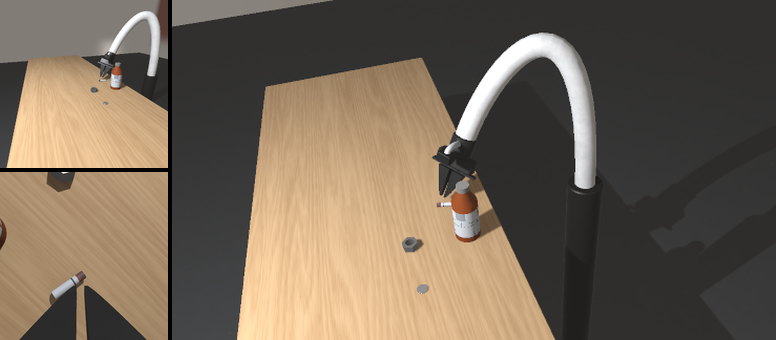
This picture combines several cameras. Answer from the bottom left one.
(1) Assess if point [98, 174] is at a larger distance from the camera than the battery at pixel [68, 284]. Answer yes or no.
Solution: Yes
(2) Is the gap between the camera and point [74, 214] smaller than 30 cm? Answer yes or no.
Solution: Yes
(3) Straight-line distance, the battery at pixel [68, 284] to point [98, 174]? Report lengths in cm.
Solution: 17.5 cm
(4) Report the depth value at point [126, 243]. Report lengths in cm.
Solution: 18.4 cm
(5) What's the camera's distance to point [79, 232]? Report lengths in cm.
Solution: 16.5 cm
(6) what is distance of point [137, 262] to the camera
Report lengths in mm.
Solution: 184 mm
